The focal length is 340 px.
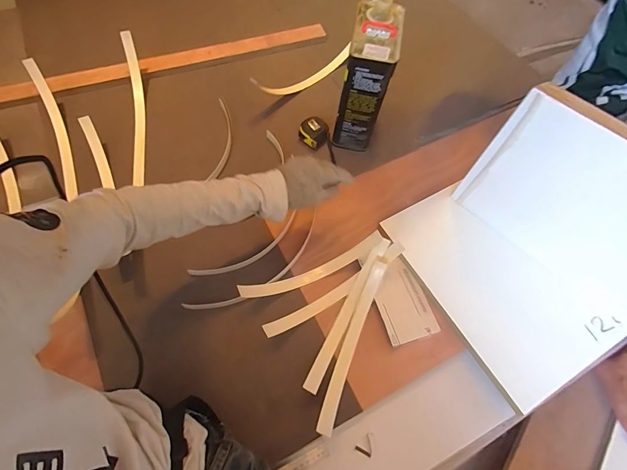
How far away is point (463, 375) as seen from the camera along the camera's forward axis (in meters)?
0.643

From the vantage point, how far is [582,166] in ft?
2.033

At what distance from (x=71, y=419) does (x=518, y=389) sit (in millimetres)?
634

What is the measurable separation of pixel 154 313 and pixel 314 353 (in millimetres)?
305

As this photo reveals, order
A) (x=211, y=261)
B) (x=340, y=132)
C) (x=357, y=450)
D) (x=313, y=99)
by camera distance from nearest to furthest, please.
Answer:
1. (x=357, y=450)
2. (x=211, y=261)
3. (x=340, y=132)
4. (x=313, y=99)

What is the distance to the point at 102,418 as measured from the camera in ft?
0.910

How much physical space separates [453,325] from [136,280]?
1.966 feet

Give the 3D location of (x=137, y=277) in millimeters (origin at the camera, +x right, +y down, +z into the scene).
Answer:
(-335, 80, 628)

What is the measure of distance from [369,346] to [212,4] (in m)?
1.334

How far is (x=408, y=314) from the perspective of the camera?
25.58 inches

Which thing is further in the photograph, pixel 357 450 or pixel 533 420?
pixel 533 420

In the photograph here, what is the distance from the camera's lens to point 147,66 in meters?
0.858

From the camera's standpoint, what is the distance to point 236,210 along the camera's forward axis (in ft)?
1.628

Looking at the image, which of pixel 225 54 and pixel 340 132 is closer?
pixel 340 132

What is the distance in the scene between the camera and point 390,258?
0.637 meters

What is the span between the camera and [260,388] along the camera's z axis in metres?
0.573

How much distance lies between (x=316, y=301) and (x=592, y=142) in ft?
1.785

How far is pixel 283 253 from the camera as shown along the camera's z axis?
2.265 ft

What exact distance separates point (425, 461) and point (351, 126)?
632mm

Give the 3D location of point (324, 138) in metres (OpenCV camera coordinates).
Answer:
(0.024, -0.230, 0.805)

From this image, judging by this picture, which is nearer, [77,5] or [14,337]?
[14,337]

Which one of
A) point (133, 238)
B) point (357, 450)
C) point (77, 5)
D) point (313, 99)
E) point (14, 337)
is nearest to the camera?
point (14, 337)

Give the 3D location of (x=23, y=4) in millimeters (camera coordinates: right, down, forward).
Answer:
(-904, -718, 992)
